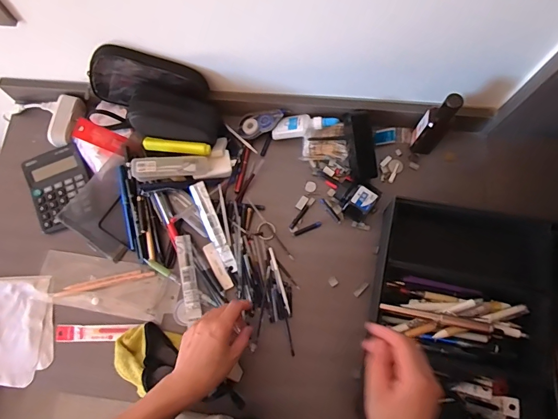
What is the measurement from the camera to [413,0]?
56.8 cm

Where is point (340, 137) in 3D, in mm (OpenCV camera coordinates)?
(100, -119, 664)

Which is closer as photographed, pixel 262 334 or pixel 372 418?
pixel 372 418

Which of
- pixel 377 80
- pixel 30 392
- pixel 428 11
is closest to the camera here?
pixel 428 11

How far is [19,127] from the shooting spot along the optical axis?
701 mm

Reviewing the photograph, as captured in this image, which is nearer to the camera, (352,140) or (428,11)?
(428,11)

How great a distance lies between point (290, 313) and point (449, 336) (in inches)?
8.62

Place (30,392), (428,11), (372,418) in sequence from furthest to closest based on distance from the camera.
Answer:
(30,392)
(428,11)
(372,418)

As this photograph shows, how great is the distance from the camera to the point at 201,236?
63.9 cm

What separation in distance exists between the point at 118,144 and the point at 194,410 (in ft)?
1.372

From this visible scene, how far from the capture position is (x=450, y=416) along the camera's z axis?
0.528 meters

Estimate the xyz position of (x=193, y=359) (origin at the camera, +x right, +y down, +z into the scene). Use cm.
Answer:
(-10.6, 18.6, 48.5)

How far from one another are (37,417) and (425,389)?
1.395 meters

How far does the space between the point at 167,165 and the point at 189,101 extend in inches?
4.61

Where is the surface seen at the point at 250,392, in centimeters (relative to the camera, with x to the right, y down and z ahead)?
(-4.3, 27.2, 58.8)

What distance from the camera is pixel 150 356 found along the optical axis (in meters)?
0.559

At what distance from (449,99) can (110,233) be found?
0.545 metres

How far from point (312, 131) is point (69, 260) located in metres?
0.464

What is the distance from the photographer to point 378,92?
2.106 feet

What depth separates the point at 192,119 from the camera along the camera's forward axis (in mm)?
601

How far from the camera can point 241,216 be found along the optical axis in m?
0.642

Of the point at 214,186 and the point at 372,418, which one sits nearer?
the point at 372,418

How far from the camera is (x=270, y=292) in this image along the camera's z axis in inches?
24.03
